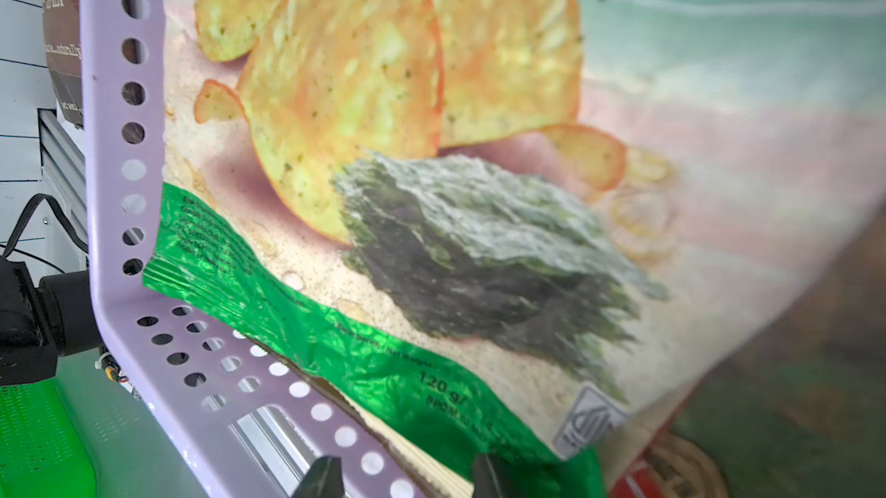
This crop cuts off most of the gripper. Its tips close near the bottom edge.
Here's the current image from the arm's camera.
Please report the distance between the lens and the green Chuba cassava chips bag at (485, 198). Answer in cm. 8.0
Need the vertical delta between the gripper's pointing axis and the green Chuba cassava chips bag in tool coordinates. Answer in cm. up: 6.4
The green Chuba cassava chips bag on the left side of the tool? No
